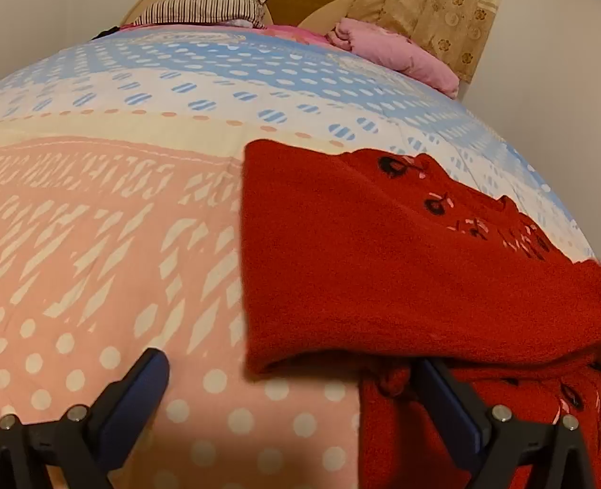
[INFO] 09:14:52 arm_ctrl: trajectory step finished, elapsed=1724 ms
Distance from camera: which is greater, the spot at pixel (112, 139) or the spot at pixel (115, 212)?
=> The spot at pixel (112, 139), by depth.
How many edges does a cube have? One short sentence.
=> A cube has 12 edges.
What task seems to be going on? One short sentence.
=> The gripper seems to be folding a red garment on a bed.
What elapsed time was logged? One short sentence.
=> The logged elapsed time was 1724 ms.
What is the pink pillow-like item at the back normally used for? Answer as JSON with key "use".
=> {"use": "resting the head on"}
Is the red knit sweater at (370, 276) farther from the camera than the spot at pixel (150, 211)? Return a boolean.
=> False
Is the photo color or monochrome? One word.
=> Color
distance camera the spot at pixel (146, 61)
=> 380mm.
